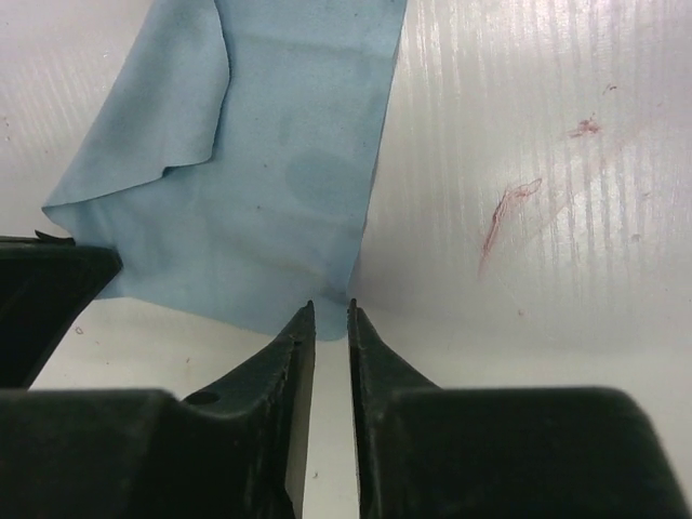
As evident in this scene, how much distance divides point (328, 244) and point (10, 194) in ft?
0.480

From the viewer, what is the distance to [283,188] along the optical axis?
0.150 meters

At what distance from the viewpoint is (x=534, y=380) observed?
15.3cm

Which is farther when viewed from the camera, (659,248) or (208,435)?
(659,248)

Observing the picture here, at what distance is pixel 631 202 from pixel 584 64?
42mm

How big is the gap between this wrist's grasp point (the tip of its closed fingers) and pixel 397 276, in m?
0.028

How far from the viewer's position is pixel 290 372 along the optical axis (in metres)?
0.090

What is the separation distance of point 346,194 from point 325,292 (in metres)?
0.039

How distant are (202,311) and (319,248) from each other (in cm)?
6.3

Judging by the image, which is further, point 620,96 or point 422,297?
point 422,297

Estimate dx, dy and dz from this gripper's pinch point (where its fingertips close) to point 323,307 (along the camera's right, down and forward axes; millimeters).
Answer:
(-4, -2, 16)

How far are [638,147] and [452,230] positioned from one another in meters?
0.057

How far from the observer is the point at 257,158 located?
14.8 centimetres

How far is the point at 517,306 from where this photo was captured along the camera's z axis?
0.145m

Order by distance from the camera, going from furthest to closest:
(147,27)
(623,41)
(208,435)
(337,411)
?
(337,411)
(147,27)
(623,41)
(208,435)

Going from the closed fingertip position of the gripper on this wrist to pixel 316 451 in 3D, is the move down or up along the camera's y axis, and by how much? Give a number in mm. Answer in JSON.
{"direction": "down", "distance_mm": 68}

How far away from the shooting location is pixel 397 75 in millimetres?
128

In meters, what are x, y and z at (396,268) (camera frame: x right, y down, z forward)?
(0.017, 0.002, 0.151)

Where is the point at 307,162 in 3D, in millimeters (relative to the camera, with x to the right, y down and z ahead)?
(-14, -34, 144)

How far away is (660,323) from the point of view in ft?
0.443

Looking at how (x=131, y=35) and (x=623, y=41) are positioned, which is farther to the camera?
(x=131, y=35)

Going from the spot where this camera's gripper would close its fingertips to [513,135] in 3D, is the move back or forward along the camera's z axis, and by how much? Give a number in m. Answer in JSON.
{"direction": "back", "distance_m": 0.023}

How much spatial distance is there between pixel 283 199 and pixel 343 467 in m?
0.126

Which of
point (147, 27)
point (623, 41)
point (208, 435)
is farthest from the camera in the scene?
point (147, 27)

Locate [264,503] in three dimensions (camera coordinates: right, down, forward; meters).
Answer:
(-0.014, 0.039, 0.068)

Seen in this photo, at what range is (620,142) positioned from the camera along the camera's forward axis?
0.392 feet

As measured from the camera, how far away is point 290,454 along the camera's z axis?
8.3cm
